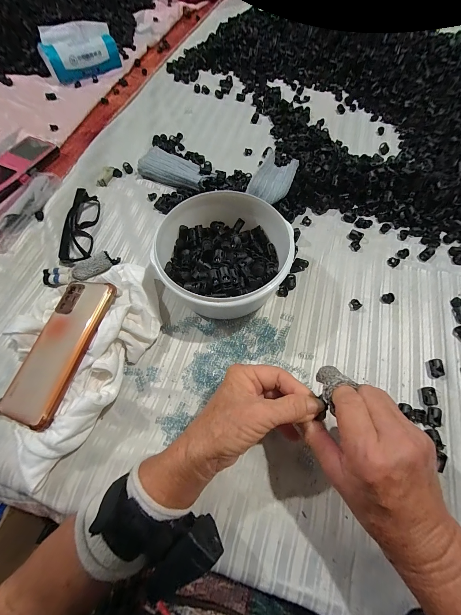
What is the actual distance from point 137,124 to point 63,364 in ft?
1.673

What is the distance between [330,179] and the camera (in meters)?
0.400

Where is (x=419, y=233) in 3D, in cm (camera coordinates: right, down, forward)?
(29.1, -11.4, 38.8)

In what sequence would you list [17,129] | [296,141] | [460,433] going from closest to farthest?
[460,433] → [296,141] → [17,129]

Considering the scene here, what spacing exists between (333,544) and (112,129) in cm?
72.5

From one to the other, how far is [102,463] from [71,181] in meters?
0.432

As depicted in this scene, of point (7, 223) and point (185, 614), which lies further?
point (7, 223)

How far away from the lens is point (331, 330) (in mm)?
326

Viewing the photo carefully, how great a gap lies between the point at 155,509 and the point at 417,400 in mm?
293

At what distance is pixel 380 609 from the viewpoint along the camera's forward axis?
0.211 m

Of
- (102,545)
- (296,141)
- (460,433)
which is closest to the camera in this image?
(102,545)

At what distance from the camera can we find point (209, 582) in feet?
0.931

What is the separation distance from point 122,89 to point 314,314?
2.264 ft

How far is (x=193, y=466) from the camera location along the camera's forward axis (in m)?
0.198

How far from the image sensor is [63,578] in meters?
0.192

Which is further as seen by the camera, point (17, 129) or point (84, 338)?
point (17, 129)

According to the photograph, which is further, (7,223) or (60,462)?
(7,223)

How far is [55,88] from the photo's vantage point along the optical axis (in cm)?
60.2

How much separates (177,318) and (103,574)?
23.5 cm

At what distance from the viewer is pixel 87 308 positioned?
0.293 m

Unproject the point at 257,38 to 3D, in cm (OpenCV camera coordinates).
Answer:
(6.5, -65.1, 61.3)

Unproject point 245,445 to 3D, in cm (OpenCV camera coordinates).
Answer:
(1.2, 10.8, 19.8)

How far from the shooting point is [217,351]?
0.311m
